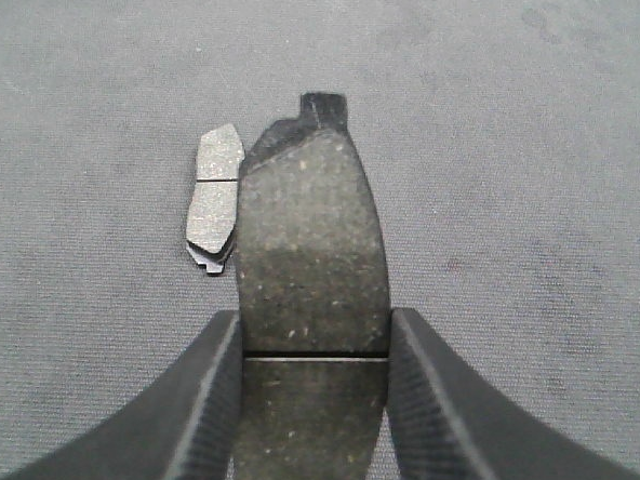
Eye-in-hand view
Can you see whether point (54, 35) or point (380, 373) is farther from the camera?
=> point (54, 35)
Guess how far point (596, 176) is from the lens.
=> about 14.0 inches
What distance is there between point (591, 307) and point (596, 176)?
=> about 3.8 inches
